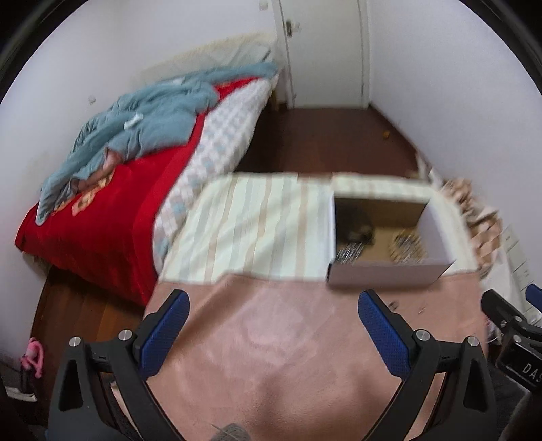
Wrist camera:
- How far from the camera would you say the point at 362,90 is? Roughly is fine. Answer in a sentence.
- From the lens, the point at 362,90 is about 70 inches away.
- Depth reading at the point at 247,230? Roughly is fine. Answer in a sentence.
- The z-distance from the camera to the point at 247,230 is 14 inches.
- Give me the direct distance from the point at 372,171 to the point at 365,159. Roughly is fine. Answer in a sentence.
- The point at 372,171 and the point at 365,159 sit about 5 inches from each other.
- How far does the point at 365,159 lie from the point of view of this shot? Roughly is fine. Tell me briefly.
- The scene depth at the point at 365,159 is 49 inches.
